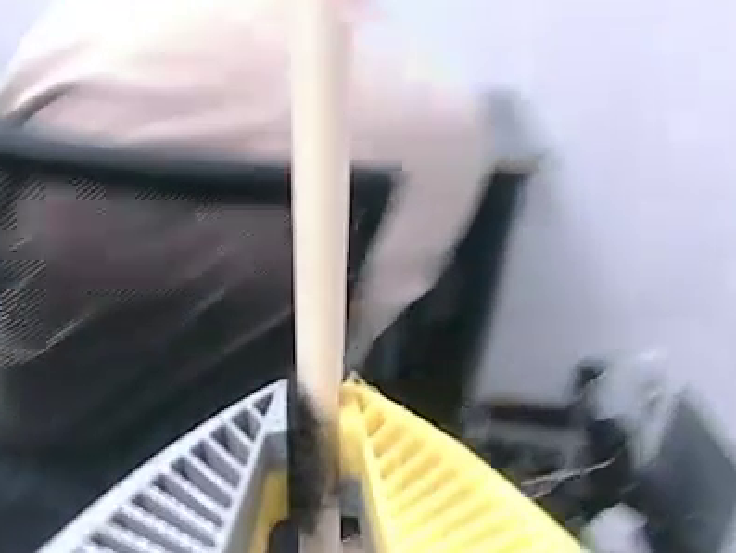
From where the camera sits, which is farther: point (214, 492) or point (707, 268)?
point (707, 268)

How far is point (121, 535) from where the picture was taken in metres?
0.094

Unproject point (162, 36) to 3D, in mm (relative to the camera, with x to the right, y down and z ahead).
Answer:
(-170, -198, 688)

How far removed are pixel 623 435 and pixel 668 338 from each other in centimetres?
21.0

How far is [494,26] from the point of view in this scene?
1.434 meters

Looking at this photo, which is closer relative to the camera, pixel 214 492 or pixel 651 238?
pixel 214 492

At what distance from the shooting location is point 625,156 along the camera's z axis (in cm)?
143.2

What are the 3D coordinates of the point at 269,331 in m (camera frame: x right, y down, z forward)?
(-0.079, 0.044, 0.677)

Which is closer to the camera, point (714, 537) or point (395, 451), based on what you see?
point (395, 451)

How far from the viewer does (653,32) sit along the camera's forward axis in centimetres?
135.8

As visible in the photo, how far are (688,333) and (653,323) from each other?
0.346ft

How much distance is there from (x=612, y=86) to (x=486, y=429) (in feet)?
2.309

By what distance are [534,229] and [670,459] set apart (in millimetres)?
454

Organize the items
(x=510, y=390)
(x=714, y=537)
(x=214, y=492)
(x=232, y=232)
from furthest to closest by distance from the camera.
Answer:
(x=510, y=390) > (x=714, y=537) > (x=232, y=232) > (x=214, y=492)

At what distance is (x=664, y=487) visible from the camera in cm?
135.1

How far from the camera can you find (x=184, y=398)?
71.1 centimetres

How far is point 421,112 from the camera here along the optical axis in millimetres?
717

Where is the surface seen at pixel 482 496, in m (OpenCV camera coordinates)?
(0.014, 0.027, 0.103)

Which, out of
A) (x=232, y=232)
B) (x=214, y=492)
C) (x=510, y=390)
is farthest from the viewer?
(x=510, y=390)

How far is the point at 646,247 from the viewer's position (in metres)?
1.428

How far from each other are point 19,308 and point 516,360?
3.676 ft

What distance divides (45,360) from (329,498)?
0.630 m

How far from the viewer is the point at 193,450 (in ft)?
0.360
